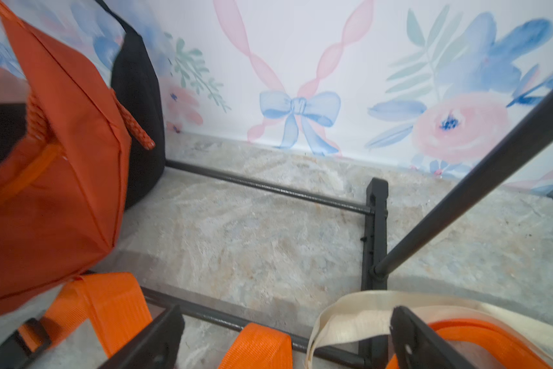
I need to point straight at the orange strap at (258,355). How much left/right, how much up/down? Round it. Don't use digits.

left: three centimetres and down: thirteen centimetres

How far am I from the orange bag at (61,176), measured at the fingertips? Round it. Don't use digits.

thirty centimetres

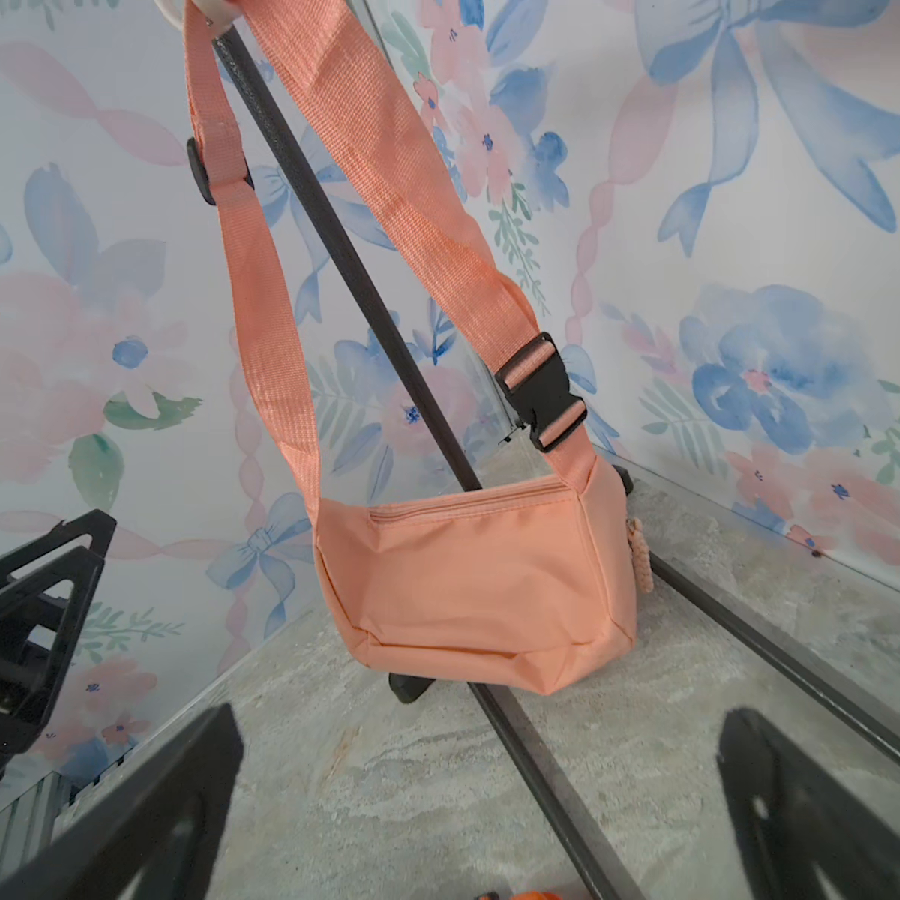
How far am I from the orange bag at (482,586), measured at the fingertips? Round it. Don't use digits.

thirty-two centimetres

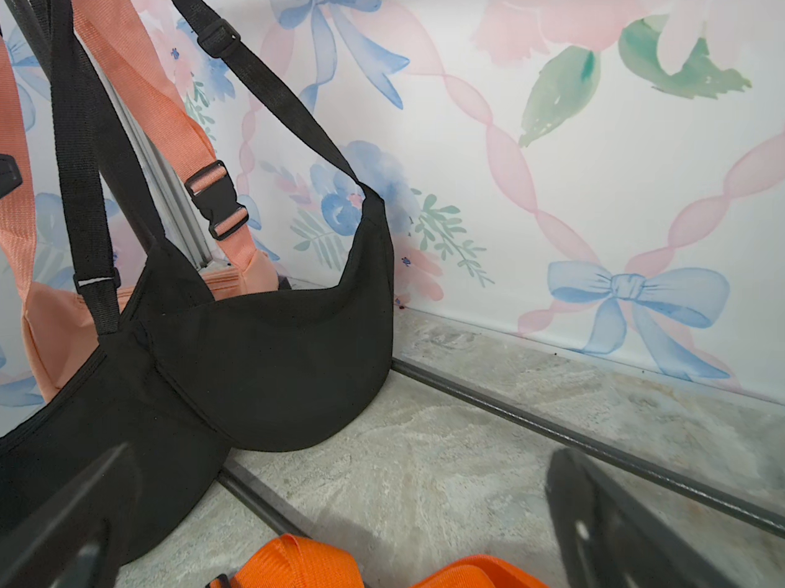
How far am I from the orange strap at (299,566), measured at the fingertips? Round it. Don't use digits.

twenty-six centimetres

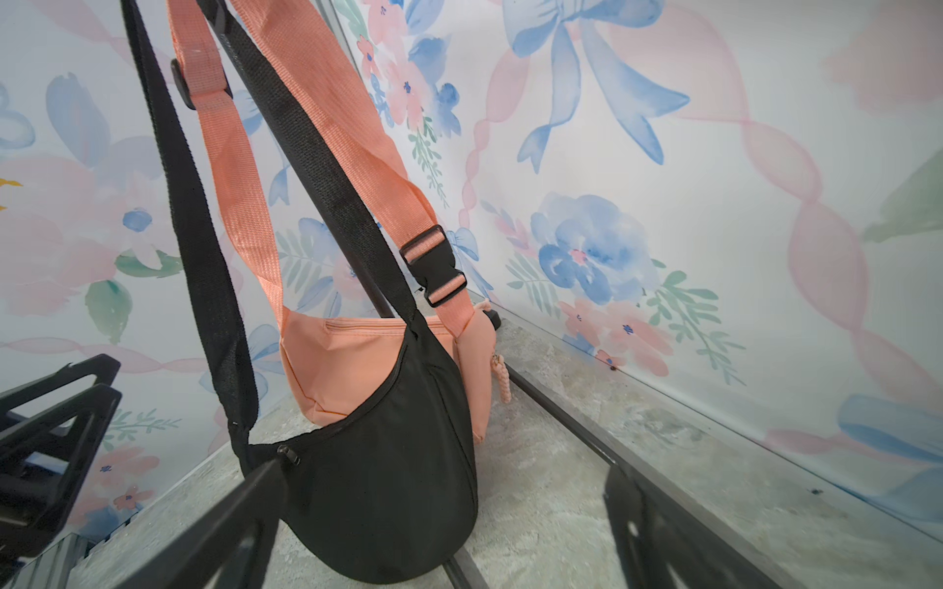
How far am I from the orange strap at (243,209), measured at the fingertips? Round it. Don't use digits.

twenty-nine centimetres

